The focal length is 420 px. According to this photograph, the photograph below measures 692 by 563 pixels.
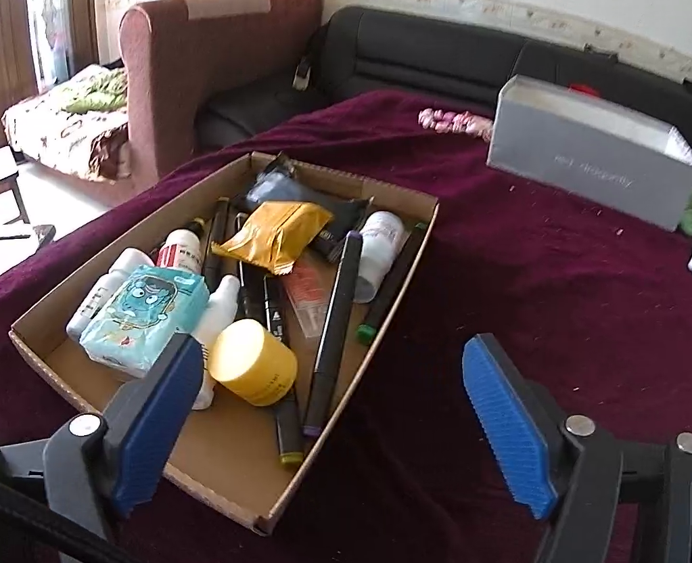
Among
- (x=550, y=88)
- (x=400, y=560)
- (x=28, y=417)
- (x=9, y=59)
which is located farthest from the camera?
(x=9, y=59)

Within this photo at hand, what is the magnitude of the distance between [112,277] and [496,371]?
0.250 m

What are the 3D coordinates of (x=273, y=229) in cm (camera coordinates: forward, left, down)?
(29.1, 5.1, -3.6)

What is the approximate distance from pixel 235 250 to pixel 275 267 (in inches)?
1.46

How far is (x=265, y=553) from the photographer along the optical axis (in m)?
0.169

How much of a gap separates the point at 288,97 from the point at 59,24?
7.405 feet

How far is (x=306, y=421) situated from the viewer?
0.693 feet

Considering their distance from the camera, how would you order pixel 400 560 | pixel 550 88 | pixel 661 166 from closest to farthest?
1. pixel 400 560
2. pixel 661 166
3. pixel 550 88

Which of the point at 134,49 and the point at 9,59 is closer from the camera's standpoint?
the point at 134,49

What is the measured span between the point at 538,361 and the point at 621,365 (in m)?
0.076

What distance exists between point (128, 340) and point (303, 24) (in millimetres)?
1761

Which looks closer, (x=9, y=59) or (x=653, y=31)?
(x=653, y=31)

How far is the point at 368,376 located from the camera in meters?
0.260

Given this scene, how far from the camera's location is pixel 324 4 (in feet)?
5.417

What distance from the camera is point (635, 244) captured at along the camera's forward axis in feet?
1.296

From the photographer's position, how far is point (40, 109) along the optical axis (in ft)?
5.516

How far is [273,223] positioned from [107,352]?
15.0 cm

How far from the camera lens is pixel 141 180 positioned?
1.404 m

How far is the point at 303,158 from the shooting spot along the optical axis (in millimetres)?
466

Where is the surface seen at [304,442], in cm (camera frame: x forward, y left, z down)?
(20.9, 2.1, 8.6)

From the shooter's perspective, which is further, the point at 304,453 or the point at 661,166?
the point at 661,166

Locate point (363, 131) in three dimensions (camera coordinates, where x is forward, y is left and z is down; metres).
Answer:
(0.552, -0.025, -0.206)

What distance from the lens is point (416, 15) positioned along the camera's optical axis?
141.5 centimetres
